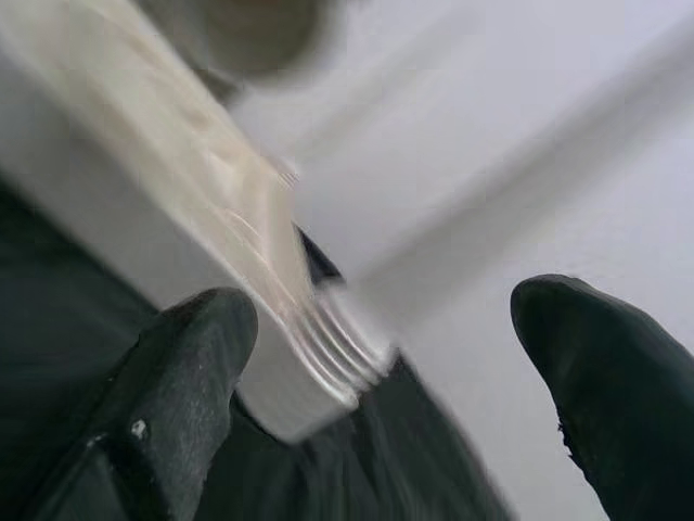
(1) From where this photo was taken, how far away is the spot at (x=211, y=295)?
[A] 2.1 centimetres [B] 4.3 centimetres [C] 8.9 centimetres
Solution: C
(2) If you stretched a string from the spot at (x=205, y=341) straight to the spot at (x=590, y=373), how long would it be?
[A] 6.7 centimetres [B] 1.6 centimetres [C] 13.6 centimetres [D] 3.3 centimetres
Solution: A
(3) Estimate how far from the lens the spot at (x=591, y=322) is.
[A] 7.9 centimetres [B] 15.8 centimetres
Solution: A
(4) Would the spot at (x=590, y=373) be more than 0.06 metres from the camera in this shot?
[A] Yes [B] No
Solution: A
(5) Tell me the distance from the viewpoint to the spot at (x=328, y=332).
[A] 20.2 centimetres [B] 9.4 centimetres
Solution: A
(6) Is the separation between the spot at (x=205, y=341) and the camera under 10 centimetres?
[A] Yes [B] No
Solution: A
